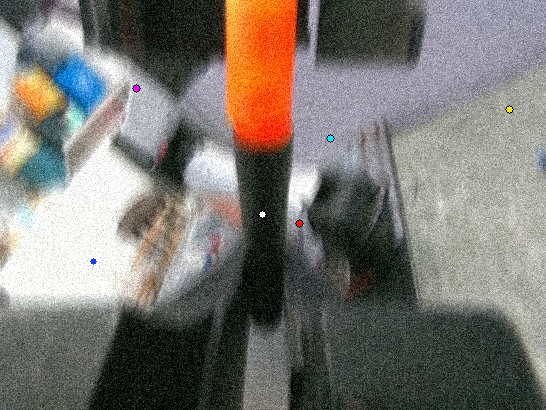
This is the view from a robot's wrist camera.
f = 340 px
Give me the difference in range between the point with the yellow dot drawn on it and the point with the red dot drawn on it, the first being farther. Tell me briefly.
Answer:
Estimated 8.3 cm.
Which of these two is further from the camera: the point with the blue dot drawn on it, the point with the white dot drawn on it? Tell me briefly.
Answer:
The point with the blue dot drawn on it.
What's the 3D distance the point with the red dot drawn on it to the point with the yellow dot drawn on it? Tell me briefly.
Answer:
I'd say 36.5 cm.
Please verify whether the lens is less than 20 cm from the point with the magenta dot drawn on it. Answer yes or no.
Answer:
no
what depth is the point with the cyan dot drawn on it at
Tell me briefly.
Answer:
The depth is 69.2 cm.
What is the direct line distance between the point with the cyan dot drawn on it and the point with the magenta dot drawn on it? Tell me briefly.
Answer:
Best guess: 44.4 cm.
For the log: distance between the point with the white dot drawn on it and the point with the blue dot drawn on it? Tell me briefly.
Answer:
236.9 cm or so.
